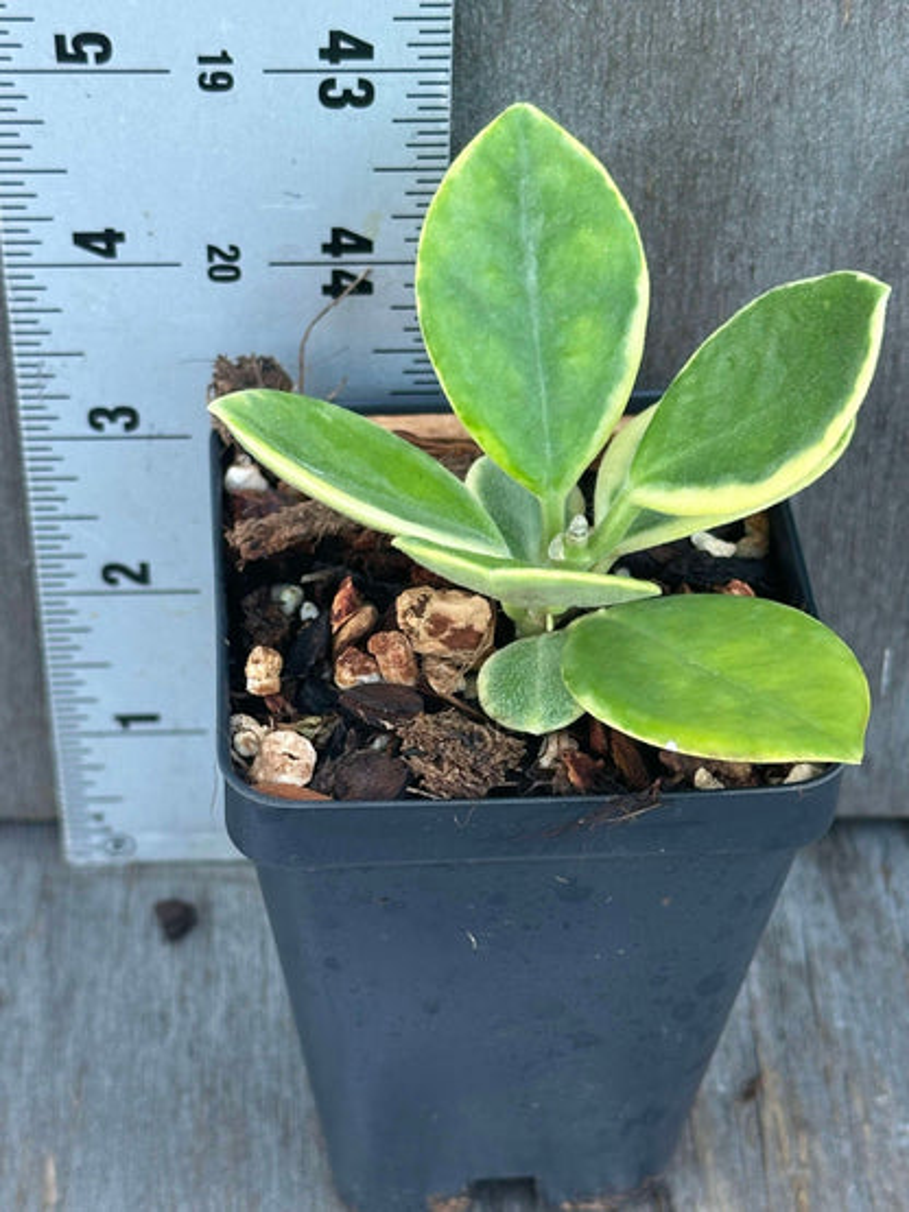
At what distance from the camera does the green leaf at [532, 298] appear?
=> Approximately 0.281 m.
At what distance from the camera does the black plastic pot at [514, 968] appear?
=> Approximately 0.299 m.
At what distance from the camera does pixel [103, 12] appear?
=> Approximately 0.309 m.
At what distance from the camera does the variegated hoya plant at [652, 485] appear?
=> Approximately 0.279 m.
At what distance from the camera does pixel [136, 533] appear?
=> Approximately 0.359 m.
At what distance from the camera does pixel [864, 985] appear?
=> Approximately 0.371 m.
